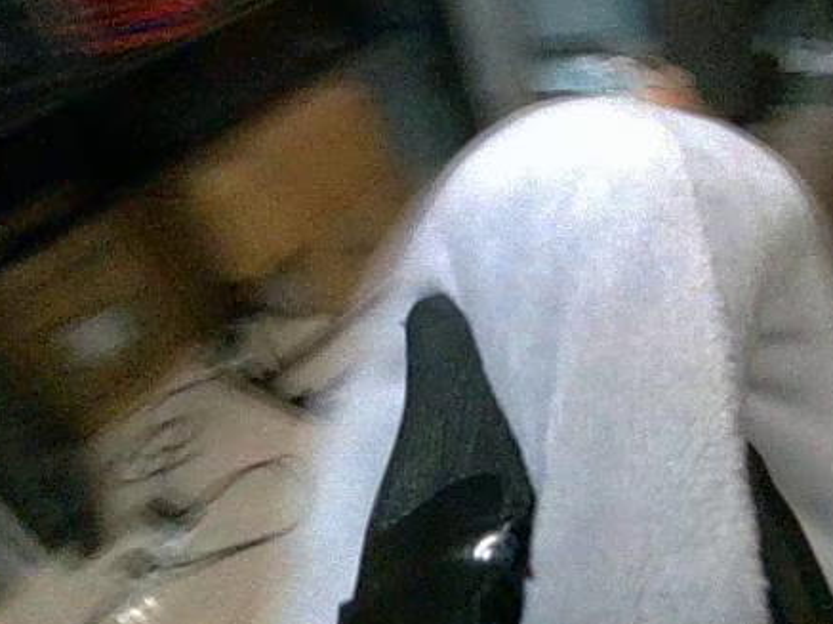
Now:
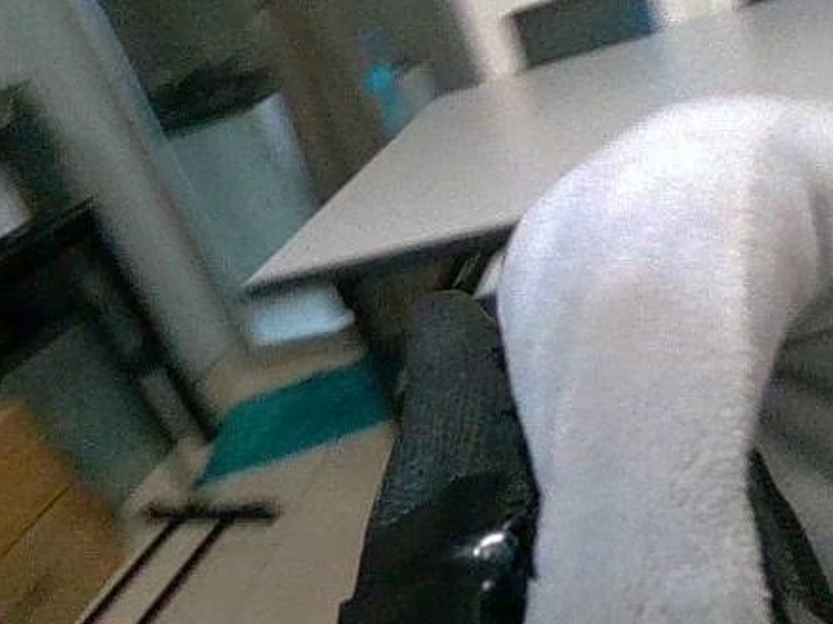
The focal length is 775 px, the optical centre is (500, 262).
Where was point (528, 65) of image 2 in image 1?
out of view
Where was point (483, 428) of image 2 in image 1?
on the gripper
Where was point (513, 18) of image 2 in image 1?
out of view
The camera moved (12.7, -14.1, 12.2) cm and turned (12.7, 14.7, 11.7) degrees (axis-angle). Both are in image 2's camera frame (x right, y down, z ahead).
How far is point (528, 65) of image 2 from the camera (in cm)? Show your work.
Match in image 1: out of view, so can't triangulate
Depth by eye: about 106.6 cm
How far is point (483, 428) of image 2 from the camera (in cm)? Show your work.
Match in image 1: it moves with the camera, so can't triangulate
Depth by eye: about 6.8 cm
